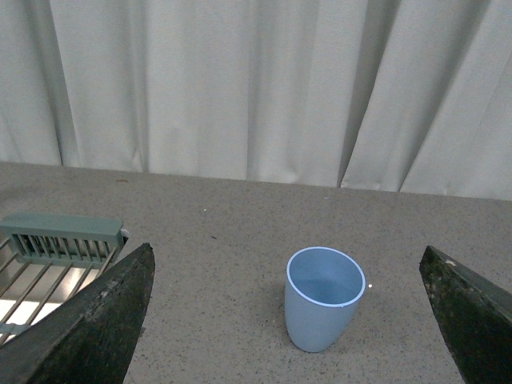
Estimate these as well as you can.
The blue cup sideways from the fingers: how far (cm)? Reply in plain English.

The left/right gap between the gripper fingers and the blue cup measures 7.4 cm to the right.

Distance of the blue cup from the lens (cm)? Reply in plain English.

Relative to the camera, the blue cup sits at a depth of 37.5 cm.

